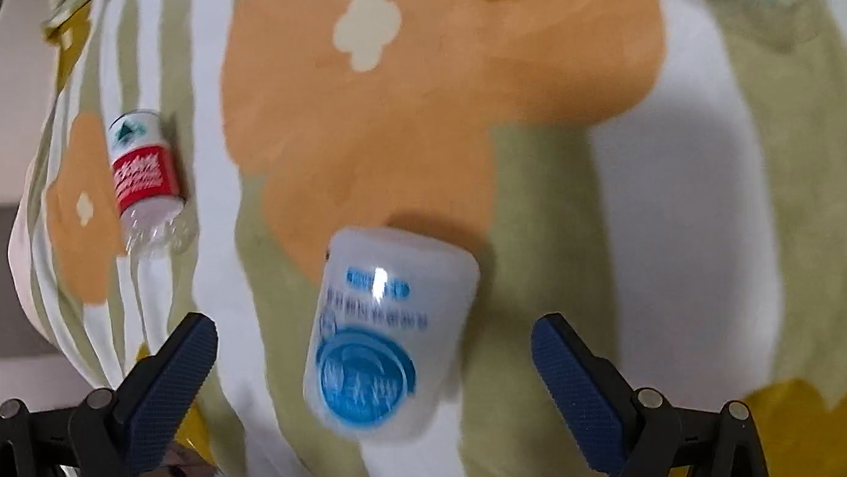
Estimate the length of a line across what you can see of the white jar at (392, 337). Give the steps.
True size ~ 5.2 cm
Endpoints: (314, 321), (457, 351)
Size in the image = sqrt((457 - 314)**2 + (351 - 321)**2) = 146 px
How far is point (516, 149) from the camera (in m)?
0.130
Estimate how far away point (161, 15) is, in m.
0.328
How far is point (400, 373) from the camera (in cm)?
11.4
